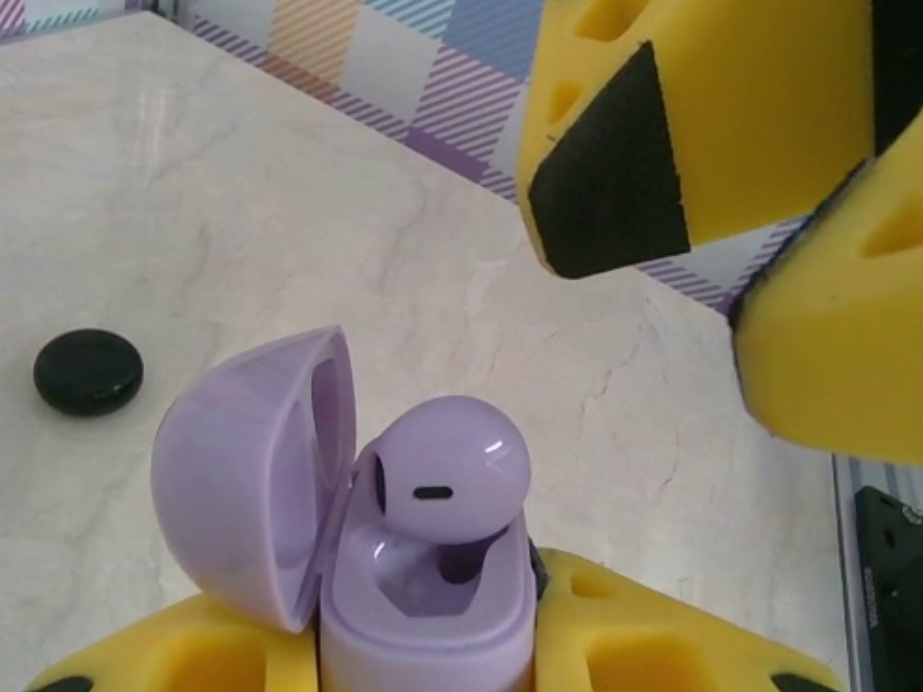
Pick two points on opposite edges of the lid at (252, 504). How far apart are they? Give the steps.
Physical size ≈ 2.7 cm
Edges: (252, 351), (252, 616)
Apparent size = 616 − 351 = 265 px
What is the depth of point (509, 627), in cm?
6.1
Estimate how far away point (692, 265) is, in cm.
69.8
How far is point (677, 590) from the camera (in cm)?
38.9
